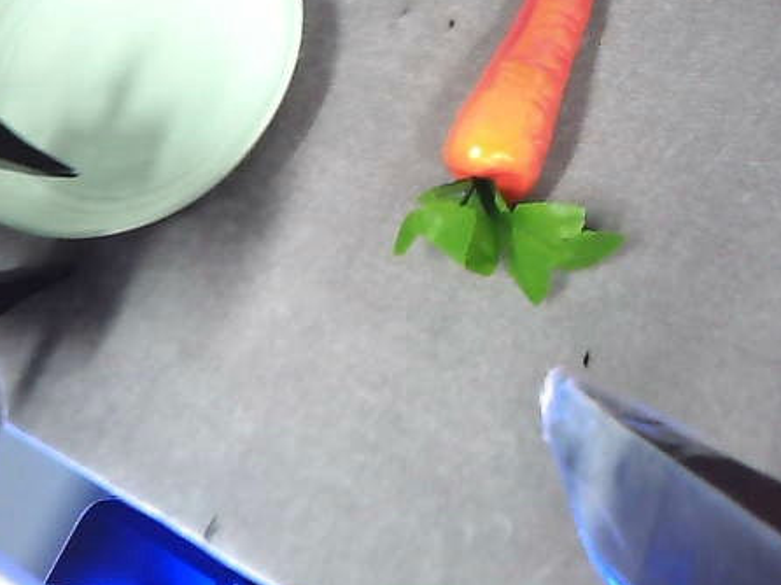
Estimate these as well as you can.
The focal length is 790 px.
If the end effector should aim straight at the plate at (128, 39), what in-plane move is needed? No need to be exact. Left: 8 cm; up: 2 cm.
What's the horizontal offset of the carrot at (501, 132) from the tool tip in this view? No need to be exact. Right: 9 cm.
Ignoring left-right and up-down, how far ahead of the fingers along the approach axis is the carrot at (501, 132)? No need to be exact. ~19 cm.
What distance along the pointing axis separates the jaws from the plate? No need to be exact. ~32 cm.
